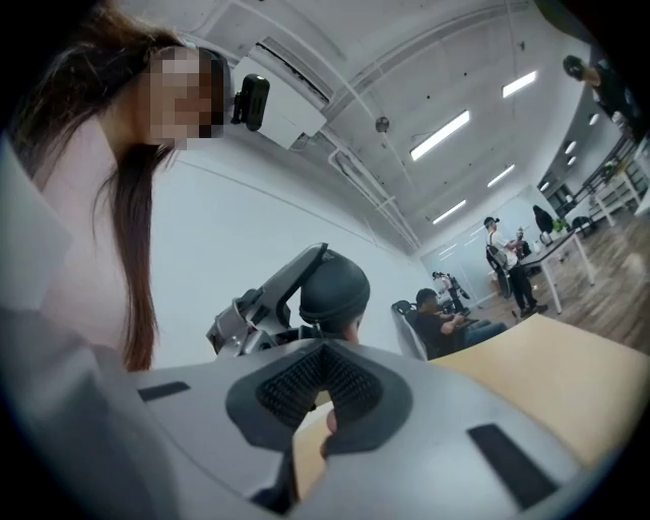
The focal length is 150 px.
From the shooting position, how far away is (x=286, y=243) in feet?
3.209

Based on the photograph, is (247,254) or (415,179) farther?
(415,179)

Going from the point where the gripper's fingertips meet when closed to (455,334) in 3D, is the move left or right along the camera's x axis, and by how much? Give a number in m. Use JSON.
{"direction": "right", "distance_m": 1.145}

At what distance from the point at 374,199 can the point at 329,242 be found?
1486 millimetres

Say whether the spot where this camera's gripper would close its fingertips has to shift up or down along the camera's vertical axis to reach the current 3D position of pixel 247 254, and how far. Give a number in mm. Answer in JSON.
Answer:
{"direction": "up", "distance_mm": 100}

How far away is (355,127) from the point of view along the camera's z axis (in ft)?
6.252

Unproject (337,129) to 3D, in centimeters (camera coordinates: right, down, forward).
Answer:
(18.7, -205.2, 190.0)

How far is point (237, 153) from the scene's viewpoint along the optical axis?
1.083 m

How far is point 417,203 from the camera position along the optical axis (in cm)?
412.6

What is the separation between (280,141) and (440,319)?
238.1cm

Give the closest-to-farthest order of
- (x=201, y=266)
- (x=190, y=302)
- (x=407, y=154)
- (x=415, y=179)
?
(x=190, y=302) → (x=201, y=266) → (x=407, y=154) → (x=415, y=179)

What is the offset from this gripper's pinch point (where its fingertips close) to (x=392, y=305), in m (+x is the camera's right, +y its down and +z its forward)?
(0.797, 0.437, 1.586)

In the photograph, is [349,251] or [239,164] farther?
[349,251]

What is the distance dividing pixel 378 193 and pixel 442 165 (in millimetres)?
2502

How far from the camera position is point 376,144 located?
7.406 feet

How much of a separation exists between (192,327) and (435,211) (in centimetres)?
599.0

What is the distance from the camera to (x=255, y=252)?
768 mm

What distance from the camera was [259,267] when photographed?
0.744 meters

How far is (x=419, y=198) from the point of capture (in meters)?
3.948

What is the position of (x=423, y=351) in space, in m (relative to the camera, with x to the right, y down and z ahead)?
(1.346, 1.219, 1.736)

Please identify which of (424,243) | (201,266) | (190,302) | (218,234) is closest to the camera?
(190,302)

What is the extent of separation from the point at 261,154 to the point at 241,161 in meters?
0.455

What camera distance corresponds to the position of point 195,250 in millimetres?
537

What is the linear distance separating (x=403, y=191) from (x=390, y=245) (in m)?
1.613

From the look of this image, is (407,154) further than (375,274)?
Yes

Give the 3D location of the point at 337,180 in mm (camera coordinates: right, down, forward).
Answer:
(219, -1491, 2538)

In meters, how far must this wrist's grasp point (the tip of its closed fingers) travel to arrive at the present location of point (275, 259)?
0.793
